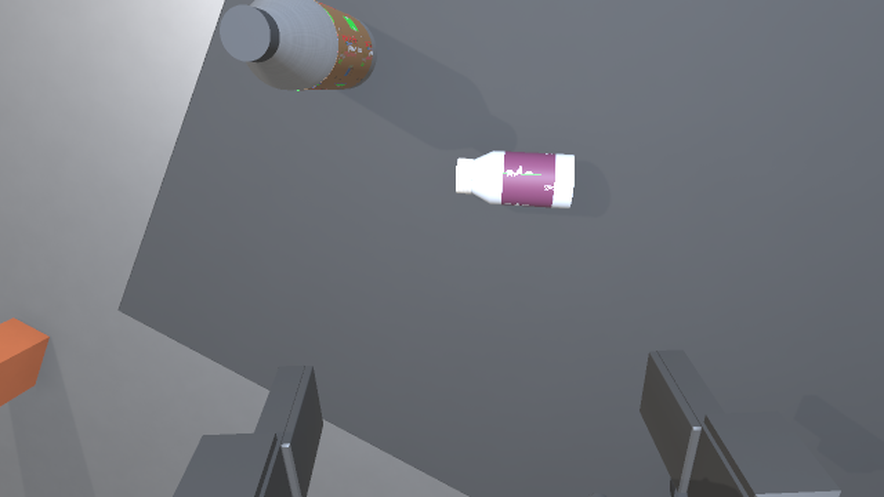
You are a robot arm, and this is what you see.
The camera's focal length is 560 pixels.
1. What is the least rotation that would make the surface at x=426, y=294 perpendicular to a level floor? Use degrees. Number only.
90
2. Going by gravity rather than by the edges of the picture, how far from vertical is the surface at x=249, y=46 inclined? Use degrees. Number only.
90
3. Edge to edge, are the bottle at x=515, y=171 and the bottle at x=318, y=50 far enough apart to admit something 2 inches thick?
Yes
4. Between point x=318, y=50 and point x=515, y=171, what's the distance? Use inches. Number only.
7
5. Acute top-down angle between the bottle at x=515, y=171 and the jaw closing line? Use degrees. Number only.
4
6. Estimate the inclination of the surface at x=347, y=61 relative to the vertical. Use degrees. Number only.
0
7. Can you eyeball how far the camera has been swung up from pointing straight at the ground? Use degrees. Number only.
18
